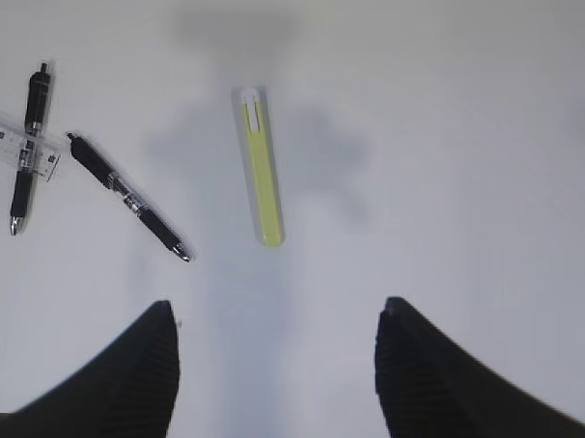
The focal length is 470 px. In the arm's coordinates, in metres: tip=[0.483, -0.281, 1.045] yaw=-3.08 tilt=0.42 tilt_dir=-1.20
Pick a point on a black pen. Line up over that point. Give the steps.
Black pen: pixel (81, 150)
Where the gripper would land: (311, 235)
Gap right in the picture ≈ -0.189 m
Gap up in the picture ≈ 0.071 m
Picture right, in the arm's axes = (cos(yaw), sin(yaw)) = (cos(-3.08), sin(-3.08)) = (-0.998, -0.062)
Picture up, in the arm's axes = (-sin(yaw), cos(yaw)) = (0.062, -0.998)
Move = gap right × picture right + gap up × picture up = -0.189 × (-0.998, -0.062) + 0.071 × (0.062, -0.998) = (0.193, -0.059) m
New position = tip + move = (0.483, -0.281) + (0.193, -0.059) = (0.676, -0.340) m
Length of the move = √(0.193² + (-0.059)²) = 0.202 m
Already lined up (within 0.02 m)? 0.202 ≥ 0.02, so no
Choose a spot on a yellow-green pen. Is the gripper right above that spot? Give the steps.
Yellow-green pen: pixel (255, 120)
Where the gripper would land: (311, 235)
Gap right in the picture ≈ -0.043 m
Gap up in the picture ≈ 0.092 m
Picture right, in the arm's axes = (cos(yaw), sin(yaw)) = (cos(-3.08), sin(-3.08)) = (-0.998, -0.062)
Picture up, in the arm's axes = (-sin(yaw), cos(yaw)) = (0.062, -0.998)
Move = gap right × picture right + gap up × picture up = -0.043 × (-0.998, -0.062) + 0.092 × (0.062, -0.998) = (0.049, -0.089) m
New position = tip + move = (0.483, -0.281) + (0.049, -0.089) = (0.532, -0.370) m
Length of the move = √(0.049² + (-0.089)²) = 0.102 m
Lined up (within 0.02 m)? 0.102 ≥ 0.02, so no
